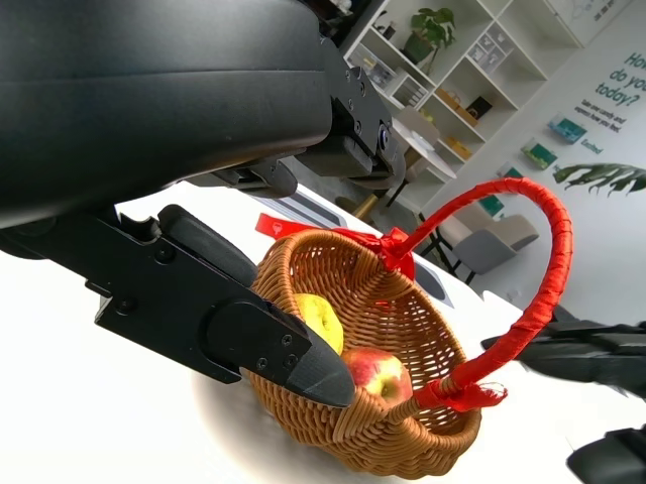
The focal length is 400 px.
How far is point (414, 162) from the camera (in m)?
3.083
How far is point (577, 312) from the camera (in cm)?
250.7
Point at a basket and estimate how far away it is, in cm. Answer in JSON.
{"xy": [416, 439], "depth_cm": 21.4}
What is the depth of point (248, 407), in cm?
26.8
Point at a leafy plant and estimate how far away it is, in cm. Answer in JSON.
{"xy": [613, 175], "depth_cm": 170.2}
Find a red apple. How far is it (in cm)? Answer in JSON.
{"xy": [378, 370], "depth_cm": 27.0}
